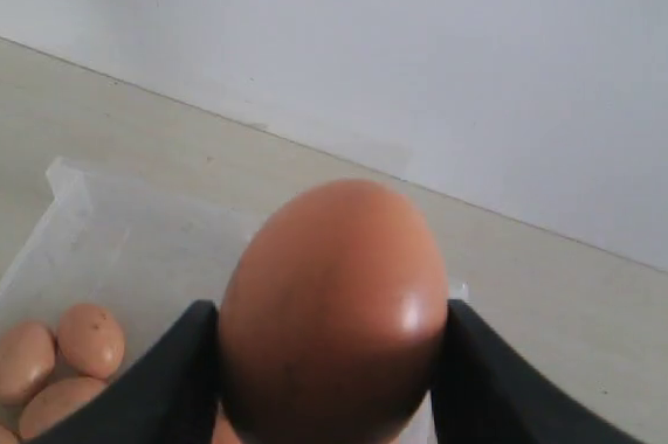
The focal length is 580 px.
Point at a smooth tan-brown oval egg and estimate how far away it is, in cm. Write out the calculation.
Location: (90, 334)
Edge pixels: (58, 328), (125, 350)
Size in the image = sqrt((125 - 58)^2 + (350 - 328)^2) = 71 px
Physical size ≈ 5.0 cm
Depth = focal length * physical size / size in the image = 580 * 5.0 / 71 = 40.8 cm
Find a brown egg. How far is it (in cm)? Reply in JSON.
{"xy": [335, 311], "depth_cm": 9.1}
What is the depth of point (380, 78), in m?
0.524
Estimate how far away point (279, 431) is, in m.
0.094
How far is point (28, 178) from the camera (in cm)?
54.6
